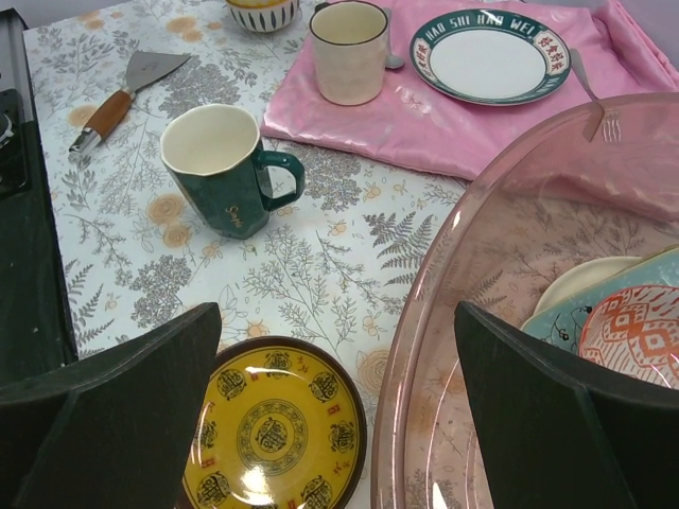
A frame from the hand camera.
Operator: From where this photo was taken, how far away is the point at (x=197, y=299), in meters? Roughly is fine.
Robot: about 0.39 meters
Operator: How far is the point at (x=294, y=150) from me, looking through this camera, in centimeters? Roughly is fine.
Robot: about 48 centimeters
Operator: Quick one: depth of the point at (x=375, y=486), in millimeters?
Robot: about 171 millimeters
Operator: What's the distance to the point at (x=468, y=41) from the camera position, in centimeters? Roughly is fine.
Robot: about 56 centimeters
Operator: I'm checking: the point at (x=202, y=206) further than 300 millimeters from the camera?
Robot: yes
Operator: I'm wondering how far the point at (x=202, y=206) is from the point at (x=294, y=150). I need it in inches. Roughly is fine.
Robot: about 6 inches
